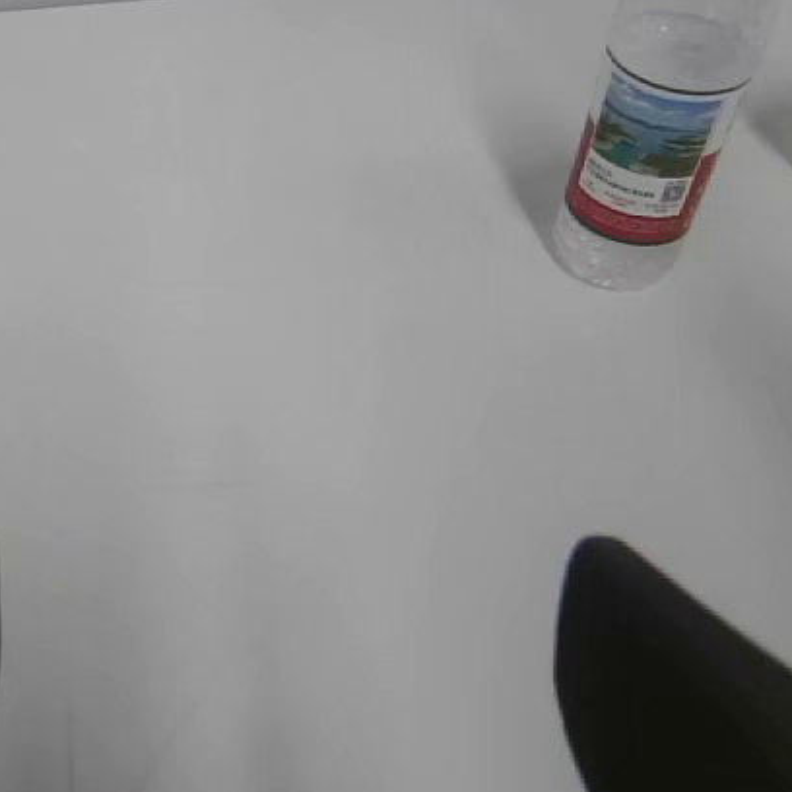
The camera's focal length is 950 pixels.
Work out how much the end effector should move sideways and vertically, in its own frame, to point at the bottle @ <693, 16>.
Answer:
16.4 cm right, 5.3 cm up
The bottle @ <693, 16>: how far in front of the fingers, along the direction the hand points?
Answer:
around 30.3 cm
